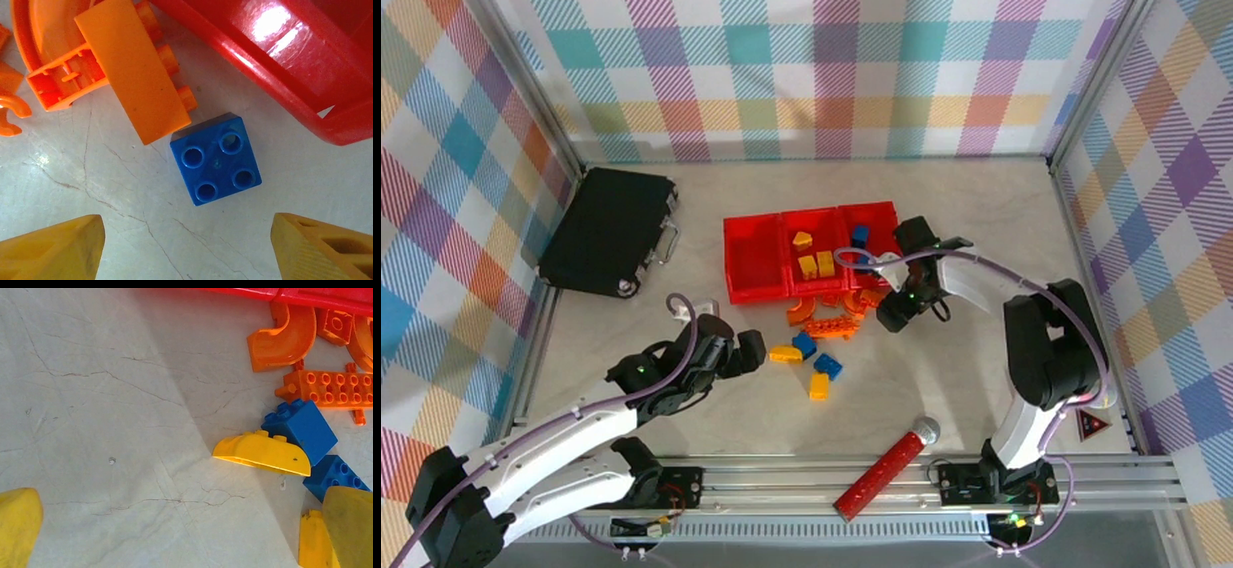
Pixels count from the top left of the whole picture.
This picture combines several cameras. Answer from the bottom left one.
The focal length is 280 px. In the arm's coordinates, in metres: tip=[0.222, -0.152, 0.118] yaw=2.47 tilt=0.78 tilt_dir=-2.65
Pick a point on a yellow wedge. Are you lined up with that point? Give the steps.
Yellow wedge: pixel (262, 453)
Going straight down, the gripper lands at: (123, 486)
Error right in the picture ~ 0.085 m
Error up in the picture ~ 0.020 m
Picture right, in the arm's axes = (cos(yaw), sin(yaw)) = (cos(2.47), sin(2.47)) = (-0.783, 0.622)
Picture up, in the arm's axes = (-sin(yaw), cos(yaw)) = (-0.622, -0.783)
Move = error right * picture right + error up * picture up = 0.085 * (-0.783, 0.622) + 0.020 * (-0.622, -0.783) = (-0.079, 0.037) m
Goal = tip + move = (0.222, -0.152) + (-0.079, 0.037) = (0.143, -0.115) m
Length of the move = sqrt((-0.079)**2 + 0.037**2) = 0.087 m
Lined up (within 0.02 m)? 0.087 >= 0.02, so no
